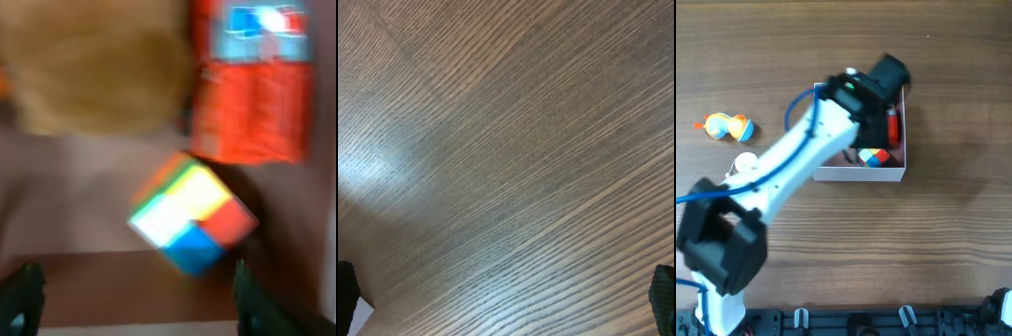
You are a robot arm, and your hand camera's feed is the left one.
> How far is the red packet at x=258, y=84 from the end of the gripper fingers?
10.0 cm
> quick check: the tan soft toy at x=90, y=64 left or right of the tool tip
Left
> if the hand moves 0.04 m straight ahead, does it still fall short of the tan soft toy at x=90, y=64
Yep
